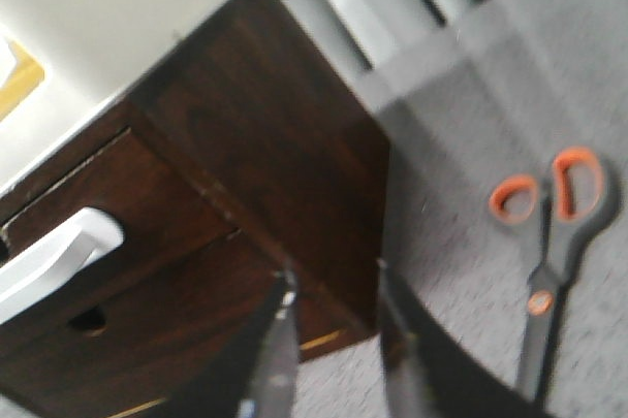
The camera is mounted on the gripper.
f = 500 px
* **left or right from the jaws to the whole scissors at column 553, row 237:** right
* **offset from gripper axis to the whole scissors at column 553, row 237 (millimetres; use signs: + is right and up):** [119, -57]
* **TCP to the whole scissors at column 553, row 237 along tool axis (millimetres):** 144
